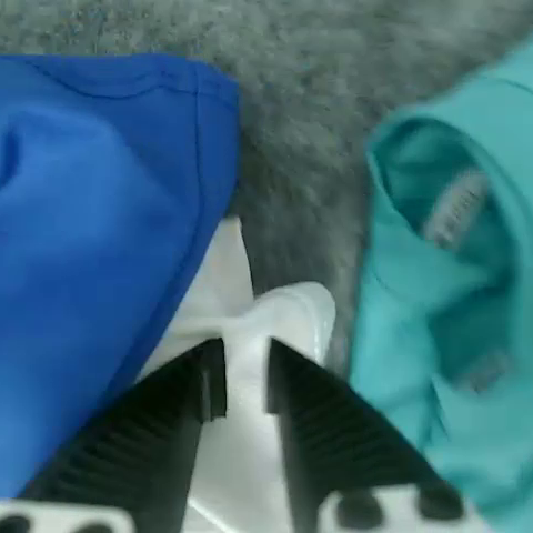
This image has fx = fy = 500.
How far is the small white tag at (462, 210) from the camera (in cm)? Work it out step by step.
Actual span ≈ 1.2 cm
Endpoints: (440, 197), (475, 218)
Apparent span = √((475 − 440)² + (218 − 197)²) = 41 px
Distance = focal length × actual span / apparent span = 500 × 1.2 / 41 = 14.6 cm
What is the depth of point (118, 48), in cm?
16.0
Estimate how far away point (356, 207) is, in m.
0.159
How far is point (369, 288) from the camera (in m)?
0.154
